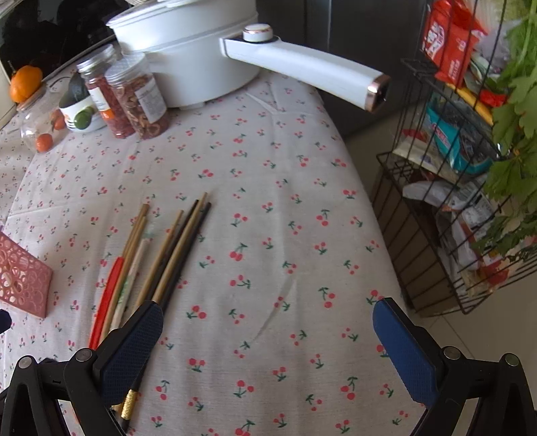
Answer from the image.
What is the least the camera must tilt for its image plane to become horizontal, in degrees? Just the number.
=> 32
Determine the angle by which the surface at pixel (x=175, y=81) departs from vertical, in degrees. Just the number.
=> 5
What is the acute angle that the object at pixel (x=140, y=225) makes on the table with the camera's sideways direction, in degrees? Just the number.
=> 81
